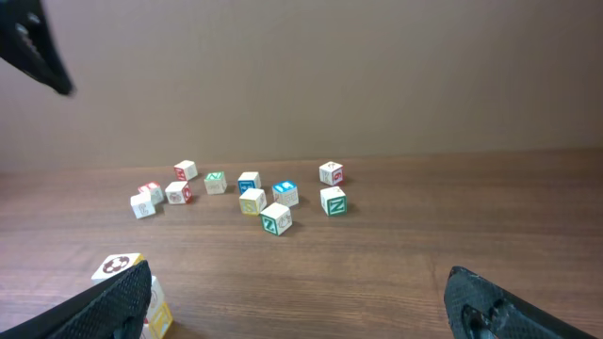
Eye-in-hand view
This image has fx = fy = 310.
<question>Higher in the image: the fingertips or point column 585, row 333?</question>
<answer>The fingertips</answer>
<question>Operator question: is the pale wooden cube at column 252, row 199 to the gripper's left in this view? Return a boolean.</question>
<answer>True</answer>
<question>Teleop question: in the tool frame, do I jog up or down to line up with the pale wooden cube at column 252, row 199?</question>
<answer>Down</answer>
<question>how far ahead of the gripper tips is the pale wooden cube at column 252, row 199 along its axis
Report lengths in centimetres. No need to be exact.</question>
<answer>33 cm</answer>
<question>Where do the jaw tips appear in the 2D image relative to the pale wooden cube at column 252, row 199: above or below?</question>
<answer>Below</answer>
